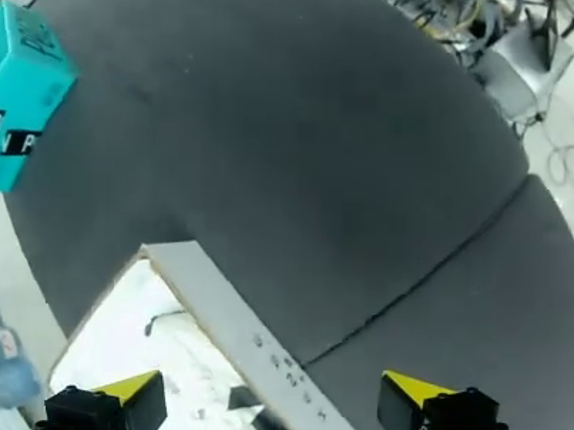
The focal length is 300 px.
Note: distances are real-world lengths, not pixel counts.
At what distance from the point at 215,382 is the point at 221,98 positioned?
311mm

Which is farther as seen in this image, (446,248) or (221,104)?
(221,104)

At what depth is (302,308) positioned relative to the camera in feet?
1.028

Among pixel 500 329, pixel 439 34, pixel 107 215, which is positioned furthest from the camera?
pixel 439 34

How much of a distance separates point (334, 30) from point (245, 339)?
371 mm

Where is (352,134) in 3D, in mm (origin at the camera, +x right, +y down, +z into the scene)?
(71, -89, 316)

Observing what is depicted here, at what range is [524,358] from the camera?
260 millimetres

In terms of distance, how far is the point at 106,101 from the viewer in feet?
1.252

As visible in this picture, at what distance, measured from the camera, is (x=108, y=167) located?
37.1 cm

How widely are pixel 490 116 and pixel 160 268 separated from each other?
1.298 feet

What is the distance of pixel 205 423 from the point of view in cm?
22.3

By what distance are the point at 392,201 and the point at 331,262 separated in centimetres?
9.3

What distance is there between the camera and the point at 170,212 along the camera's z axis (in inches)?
13.68

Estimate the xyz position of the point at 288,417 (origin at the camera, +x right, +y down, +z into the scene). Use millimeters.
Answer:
(3, 174, 218)

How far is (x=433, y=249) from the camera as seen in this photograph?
0.964 feet

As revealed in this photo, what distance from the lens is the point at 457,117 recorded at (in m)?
0.297

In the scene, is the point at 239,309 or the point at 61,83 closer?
the point at 239,309

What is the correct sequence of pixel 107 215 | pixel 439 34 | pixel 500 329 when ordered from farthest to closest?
pixel 439 34
pixel 107 215
pixel 500 329

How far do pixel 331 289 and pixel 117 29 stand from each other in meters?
0.542

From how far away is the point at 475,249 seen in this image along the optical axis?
0.285m

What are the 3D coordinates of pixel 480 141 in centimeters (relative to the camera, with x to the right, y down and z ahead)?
(22.3, -9.4, 29.1)

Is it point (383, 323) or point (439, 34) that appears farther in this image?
point (439, 34)

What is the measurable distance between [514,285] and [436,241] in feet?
0.396
